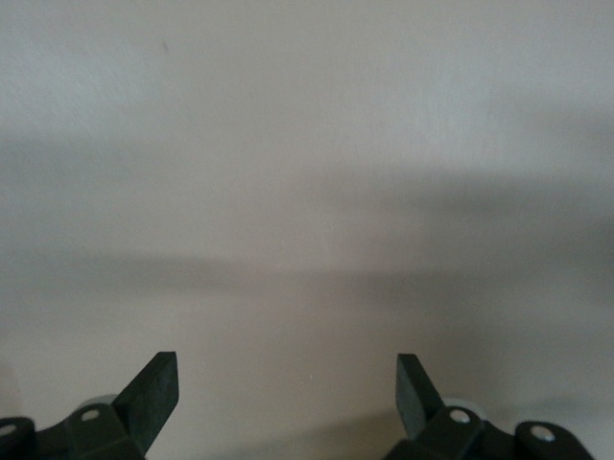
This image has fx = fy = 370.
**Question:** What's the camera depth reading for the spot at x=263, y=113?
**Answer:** 271 mm

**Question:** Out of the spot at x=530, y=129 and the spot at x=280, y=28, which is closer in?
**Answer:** the spot at x=280, y=28

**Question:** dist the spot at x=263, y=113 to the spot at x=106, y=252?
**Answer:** 160 mm

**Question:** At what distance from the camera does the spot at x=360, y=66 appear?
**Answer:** 270 mm

